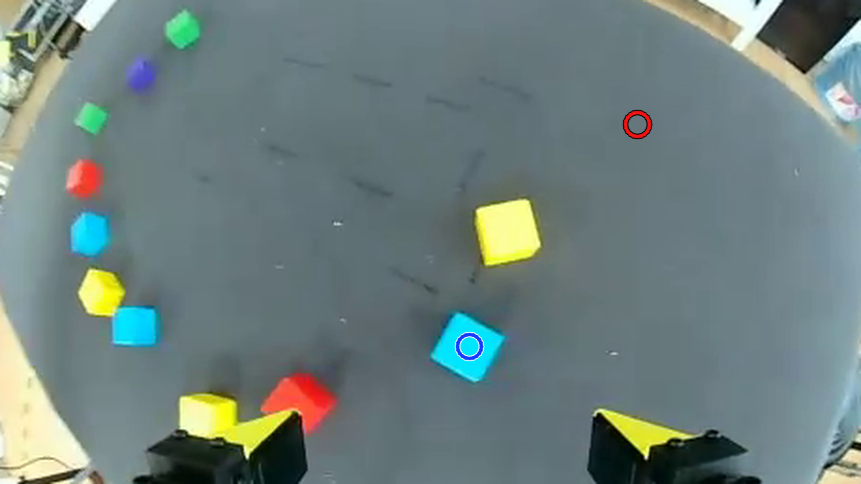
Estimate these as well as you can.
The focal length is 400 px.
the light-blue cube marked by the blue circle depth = 22.1 centimetres
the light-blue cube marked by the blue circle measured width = 3.4 centimetres
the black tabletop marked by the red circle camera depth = 27.0 centimetres
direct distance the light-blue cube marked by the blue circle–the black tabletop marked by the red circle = 21.1 centimetres
